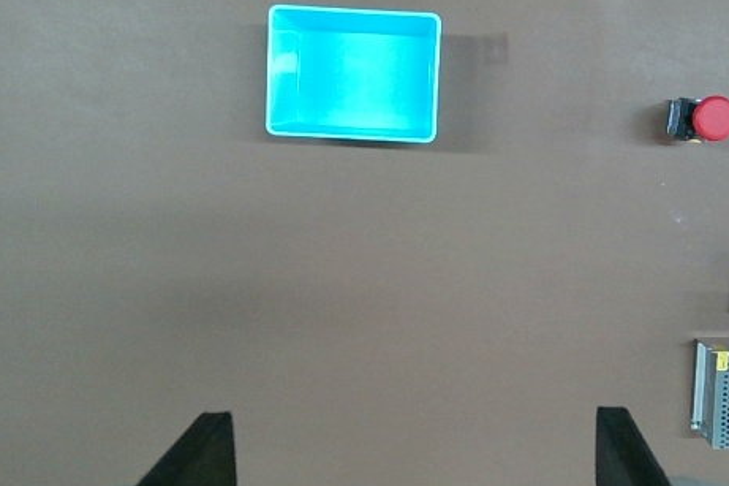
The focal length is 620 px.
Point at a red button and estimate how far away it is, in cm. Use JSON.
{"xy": [713, 117], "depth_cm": 51.8}
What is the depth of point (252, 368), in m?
0.61
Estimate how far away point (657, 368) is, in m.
0.62
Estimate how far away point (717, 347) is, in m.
0.60
